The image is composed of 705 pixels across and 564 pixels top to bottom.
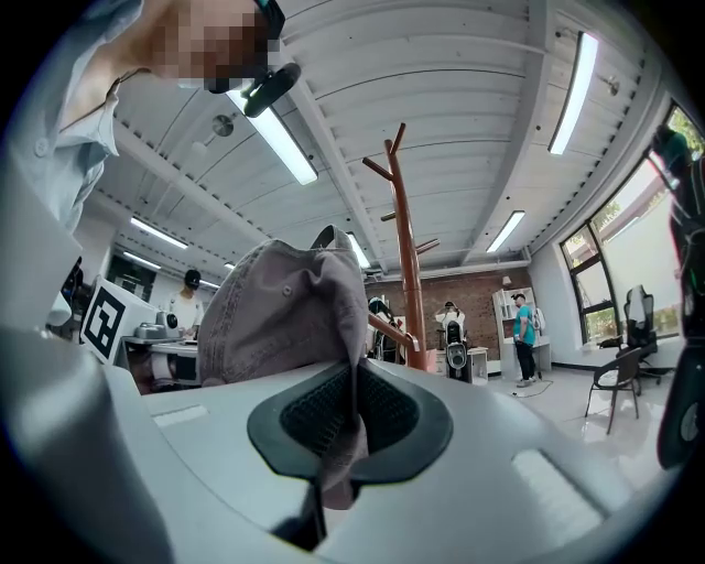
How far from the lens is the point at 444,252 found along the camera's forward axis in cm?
347.9

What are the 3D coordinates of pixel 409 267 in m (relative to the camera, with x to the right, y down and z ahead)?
(0.101, -0.022, 0.296)

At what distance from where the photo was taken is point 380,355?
1.469 meters

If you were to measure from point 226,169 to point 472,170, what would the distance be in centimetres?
303.0

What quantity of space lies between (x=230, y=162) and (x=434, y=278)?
4561 mm

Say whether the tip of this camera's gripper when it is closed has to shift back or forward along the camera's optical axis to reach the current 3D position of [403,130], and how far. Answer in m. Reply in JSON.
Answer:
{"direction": "forward", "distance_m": 0.256}

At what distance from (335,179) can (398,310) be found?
126.58 inches

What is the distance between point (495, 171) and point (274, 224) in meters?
3.381

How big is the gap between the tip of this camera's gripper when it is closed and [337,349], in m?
0.007

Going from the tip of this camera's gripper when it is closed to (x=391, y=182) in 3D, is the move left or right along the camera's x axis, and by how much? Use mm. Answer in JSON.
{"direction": "right", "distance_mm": 100}

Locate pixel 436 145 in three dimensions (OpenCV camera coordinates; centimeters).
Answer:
(86.3, -139.6, 136.0)

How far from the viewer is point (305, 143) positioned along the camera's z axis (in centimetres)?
140.6

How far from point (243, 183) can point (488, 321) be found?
537.2 centimetres

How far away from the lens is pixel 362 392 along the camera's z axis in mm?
95

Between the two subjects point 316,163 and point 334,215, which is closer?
point 316,163

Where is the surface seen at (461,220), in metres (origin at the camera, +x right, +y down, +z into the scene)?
(1.827, -0.997, 2.481)

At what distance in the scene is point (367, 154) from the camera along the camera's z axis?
1.547 meters

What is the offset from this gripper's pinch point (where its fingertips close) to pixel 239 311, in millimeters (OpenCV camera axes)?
(-79, -29, 2)

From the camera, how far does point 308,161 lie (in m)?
1.305

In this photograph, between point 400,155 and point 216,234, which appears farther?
point 216,234

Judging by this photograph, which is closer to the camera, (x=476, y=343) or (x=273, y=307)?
(x=273, y=307)

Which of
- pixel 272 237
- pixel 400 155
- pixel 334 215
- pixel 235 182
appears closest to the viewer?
pixel 400 155

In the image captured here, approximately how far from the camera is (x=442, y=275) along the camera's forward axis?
387.1cm

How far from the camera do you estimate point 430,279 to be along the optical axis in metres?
4.042

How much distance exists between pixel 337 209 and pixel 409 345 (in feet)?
8.017

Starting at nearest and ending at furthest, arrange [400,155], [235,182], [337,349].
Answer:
[337,349] < [400,155] < [235,182]

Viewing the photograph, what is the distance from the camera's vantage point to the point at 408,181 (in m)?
1.854
